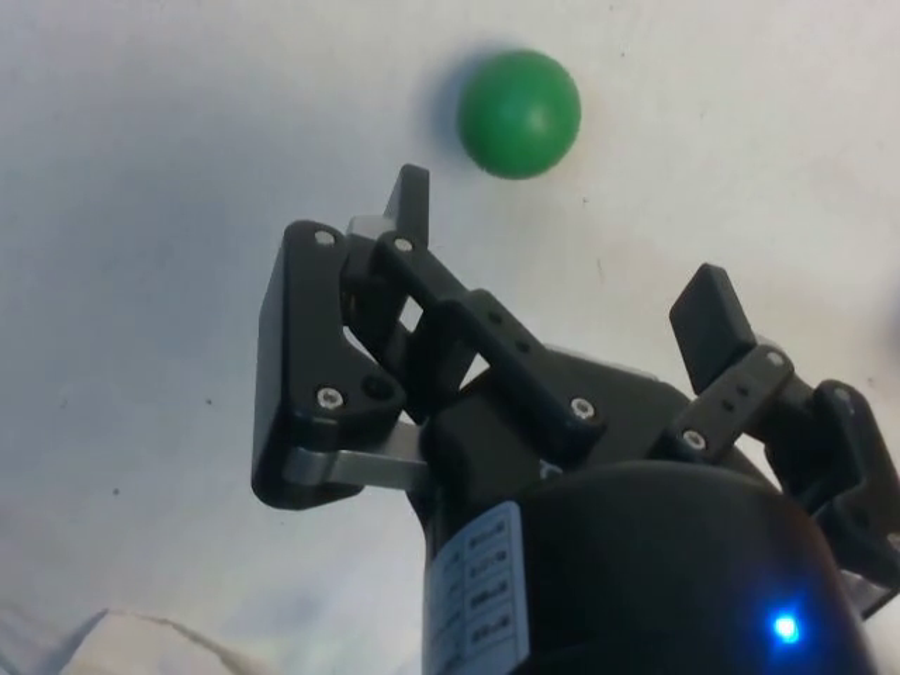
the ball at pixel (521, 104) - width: 4.2 centimetres
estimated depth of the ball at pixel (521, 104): 28.4 centimetres
